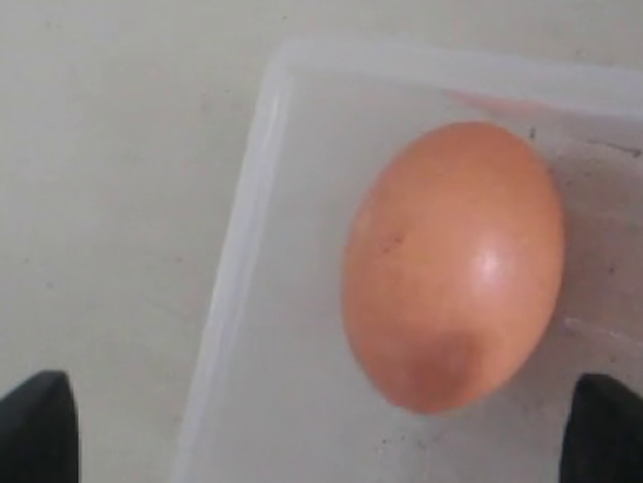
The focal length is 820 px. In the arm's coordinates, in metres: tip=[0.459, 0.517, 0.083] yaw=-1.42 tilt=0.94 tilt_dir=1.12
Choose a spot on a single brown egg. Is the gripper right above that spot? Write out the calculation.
Single brown egg: pixel (453, 264)
Going straight down, the gripper lands at: (488, 413)
Error right in the picture ~ 0.003 m
Error up in the picture ~ 0.026 m
Picture right, in the arm's axes = (cos(yaw), sin(yaw)) = (cos(-1.42), sin(-1.42)) = (0.150, -0.989)
Picture up, in the arm's axes = (-sin(yaw), cos(yaw)) = (0.989, 0.150)
Move = error right * picture right + error up * picture up = 0.003 * (0.150, -0.989) + 0.026 * (0.989, 0.150) = (0.026, 0.001) m
Goal = tip + move = (0.459, 0.517) + (0.026, 0.001) = (0.485, 0.518) m
Length of the move = sqrt(0.026**2 + 0.001**2) = 0.026 m
Lined up (within 0.02 m)? 0.026 >= 0.02, so no
